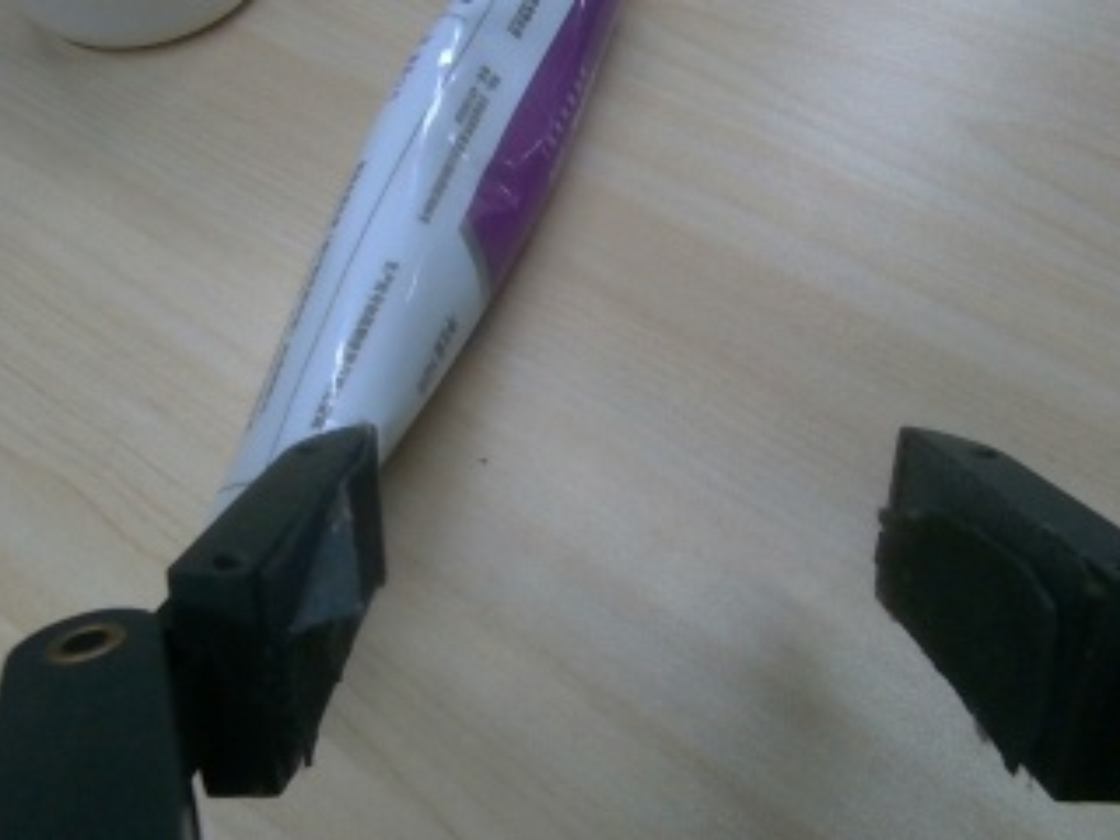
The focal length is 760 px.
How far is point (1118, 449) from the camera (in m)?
0.147
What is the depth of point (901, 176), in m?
0.179
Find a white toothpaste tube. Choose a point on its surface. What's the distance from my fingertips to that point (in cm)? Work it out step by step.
Where the fingertips would meet: at (622, 464), depth ≈ 11.2 cm
White toothpaste tube: at (463, 155), depth ≈ 14.4 cm
Forward = object depth - fingertip depth = 14.4 - 11.2 = 3.2 cm
Right of the fingertips ≈ -2.7 cm
Down from the fingertips ≈ -5.6 cm
Distance = √(forward² + right² + down²) = √(3.2² + (-2.7)² + (-5.6)²) = 7.0 cm
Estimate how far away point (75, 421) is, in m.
0.148
